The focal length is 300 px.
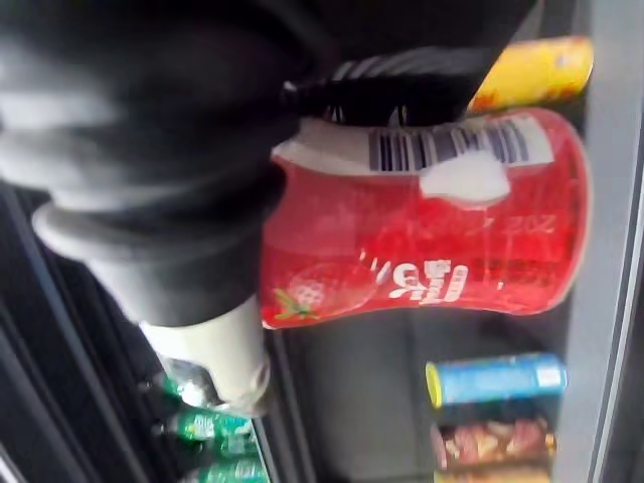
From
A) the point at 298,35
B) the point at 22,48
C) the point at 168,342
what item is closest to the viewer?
the point at 22,48

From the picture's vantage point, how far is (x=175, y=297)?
7.4 cm

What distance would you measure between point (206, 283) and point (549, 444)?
2.261ft

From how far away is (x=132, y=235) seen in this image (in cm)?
6.0

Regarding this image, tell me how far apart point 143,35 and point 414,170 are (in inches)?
2.78

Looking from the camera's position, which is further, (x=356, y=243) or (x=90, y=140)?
(x=356, y=243)

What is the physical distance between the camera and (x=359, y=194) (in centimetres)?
9.1

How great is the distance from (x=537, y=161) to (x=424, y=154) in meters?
0.03

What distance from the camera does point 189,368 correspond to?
0.289 ft

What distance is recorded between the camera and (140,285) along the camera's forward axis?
0.07 meters

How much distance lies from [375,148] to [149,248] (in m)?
0.07

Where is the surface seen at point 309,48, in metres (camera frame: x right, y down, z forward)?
(-0.001, -0.041, 0.061)

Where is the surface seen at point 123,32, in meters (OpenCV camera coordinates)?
(-0.025, -0.029, 0.039)

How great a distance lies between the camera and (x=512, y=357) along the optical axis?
0.50 m

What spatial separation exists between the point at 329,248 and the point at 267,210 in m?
0.03

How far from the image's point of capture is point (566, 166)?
3.36 inches

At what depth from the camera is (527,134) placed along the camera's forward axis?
8.5cm

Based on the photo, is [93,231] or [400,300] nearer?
[93,231]

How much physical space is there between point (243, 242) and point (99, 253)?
29 millimetres

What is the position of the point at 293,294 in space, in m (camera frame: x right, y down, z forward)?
(-0.007, 0.014, 0.099)

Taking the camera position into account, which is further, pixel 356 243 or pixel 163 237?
pixel 356 243

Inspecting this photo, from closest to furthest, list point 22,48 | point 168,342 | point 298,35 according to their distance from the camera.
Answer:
point 22,48
point 298,35
point 168,342

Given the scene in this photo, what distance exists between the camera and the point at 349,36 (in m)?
0.07
